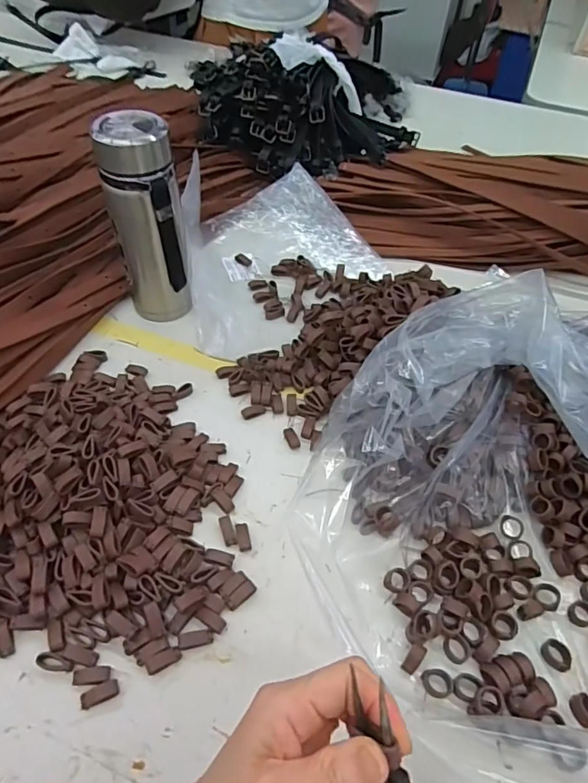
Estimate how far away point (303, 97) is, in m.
0.694
